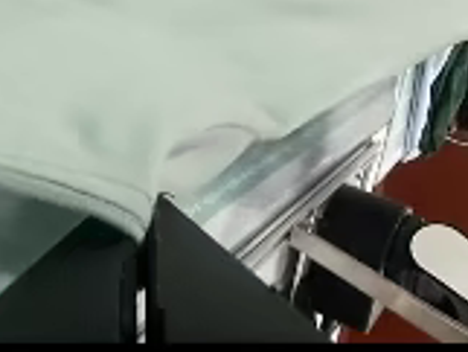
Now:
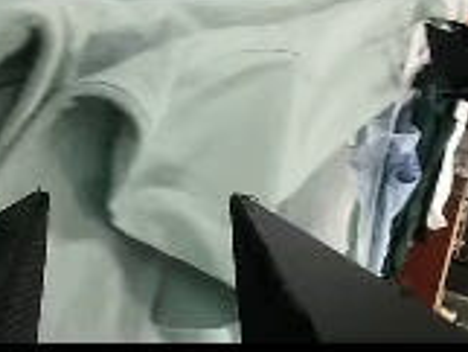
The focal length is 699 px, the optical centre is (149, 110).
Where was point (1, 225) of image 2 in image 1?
on the gripper
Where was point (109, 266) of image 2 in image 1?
out of view
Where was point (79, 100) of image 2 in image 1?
out of view
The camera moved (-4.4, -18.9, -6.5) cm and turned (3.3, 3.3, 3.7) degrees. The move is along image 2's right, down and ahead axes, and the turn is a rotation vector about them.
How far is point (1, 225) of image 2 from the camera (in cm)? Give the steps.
Same point in image 1: it moves with the camera, so can't triangulate
Estimated depth ≈ 10.0 cm
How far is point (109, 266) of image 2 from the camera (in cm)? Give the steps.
Same point in image 1: out of view, so can't triangulate
Estimated depth ≈ 29.3 cm
